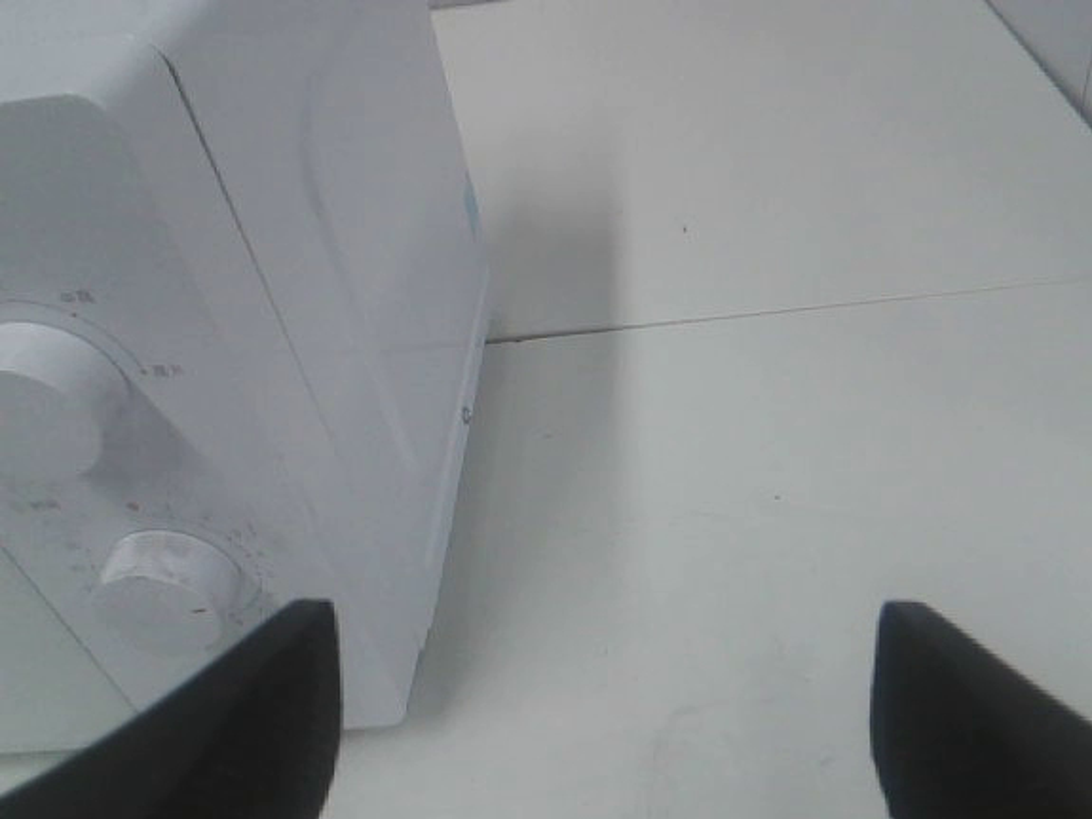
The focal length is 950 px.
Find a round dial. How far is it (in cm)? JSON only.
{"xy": [65, 390], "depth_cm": 22.2}
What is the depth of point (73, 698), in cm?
33.2
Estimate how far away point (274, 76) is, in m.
0.274
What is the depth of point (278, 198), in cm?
27.0
